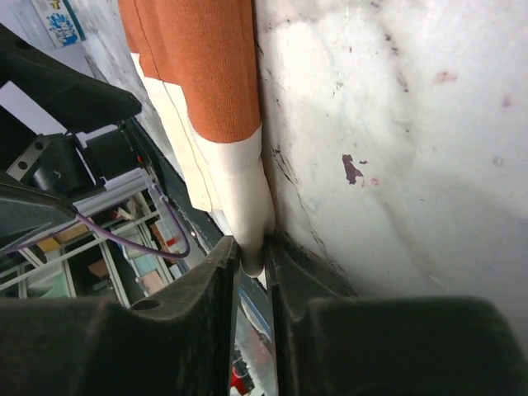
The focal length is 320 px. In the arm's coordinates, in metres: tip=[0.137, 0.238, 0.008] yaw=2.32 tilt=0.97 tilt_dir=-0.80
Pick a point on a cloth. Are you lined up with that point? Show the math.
Cloth: at (191, 45)
Spot straight below the gripper: (265, 235)
Gap right in the image ≈ -0.005 m
Gap up in the image ≈ 0.092 m
Image right, in the arm's axes = (cos(yaw), sin(yaw)) = (cos(2.32), sin(2.32)) = (-0.681, 0.732)
Image up, in the arm's axes = (-sin(yaw), cos(yaw)) = (-0.732, -0.681)
Move = gap right × image right + gap up × image up = -0.005 × (-0.681, 0.732) + 0.092 × (-0.732, -0.681) = (-0.064, -0.066) m
Goal = tip + move = (0.137, 0.238) + (-0.064, -0.066) = (0.073, 0.172) m
Length of the move = √((-0.064)² + (-0.066)²) = 0.092 m
Lined up (within 0.02 m)? 0.092 ≥ 0.02, so no
